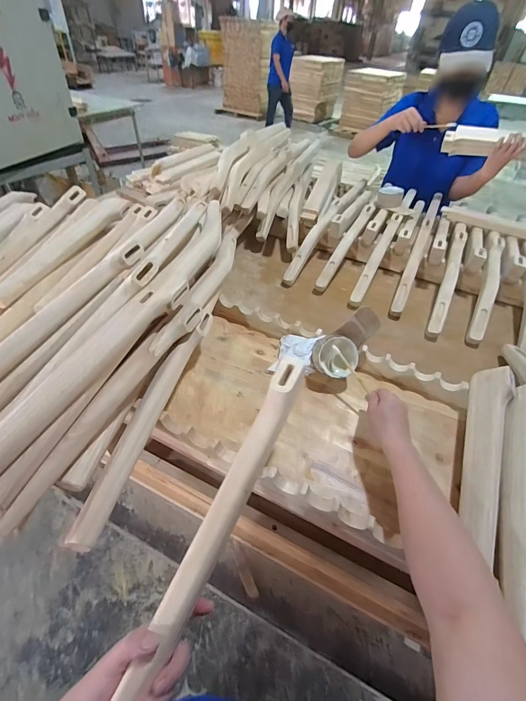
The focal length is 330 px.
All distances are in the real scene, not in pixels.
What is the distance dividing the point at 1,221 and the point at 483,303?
1.20 meters

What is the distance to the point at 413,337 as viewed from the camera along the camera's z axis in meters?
0.82

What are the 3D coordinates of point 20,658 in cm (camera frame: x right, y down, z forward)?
(-73.1, 92.8, 100.2)

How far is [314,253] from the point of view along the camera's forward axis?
109.5cm

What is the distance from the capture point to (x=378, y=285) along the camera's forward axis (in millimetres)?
991

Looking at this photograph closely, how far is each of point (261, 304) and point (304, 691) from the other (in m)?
1.18

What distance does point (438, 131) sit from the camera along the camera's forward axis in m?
1.17

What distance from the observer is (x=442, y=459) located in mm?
562

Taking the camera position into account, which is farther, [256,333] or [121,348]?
[256,333]

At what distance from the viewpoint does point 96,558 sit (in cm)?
123.5

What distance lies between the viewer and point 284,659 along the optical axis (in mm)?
1058

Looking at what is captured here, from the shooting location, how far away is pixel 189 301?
63.4cm

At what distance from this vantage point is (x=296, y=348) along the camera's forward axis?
2.263ft

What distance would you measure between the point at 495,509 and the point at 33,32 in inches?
85.80

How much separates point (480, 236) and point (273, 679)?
4.957 ft

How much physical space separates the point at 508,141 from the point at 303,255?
74.0 cm

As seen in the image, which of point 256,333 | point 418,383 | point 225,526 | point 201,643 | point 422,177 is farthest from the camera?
point 422,177

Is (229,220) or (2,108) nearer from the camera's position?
(229,220)

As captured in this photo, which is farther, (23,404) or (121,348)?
(121,348)

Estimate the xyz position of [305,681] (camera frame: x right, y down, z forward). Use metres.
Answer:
(0.130, 1.026, 1.030)

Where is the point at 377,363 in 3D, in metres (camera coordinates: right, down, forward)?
(0.234, 0.026, 0.677)

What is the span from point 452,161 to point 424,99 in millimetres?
246

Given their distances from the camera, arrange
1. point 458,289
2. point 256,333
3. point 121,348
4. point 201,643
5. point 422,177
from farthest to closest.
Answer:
point 422,177 > point 201,643 > point 458,289 > point 256,333 > point 121,348
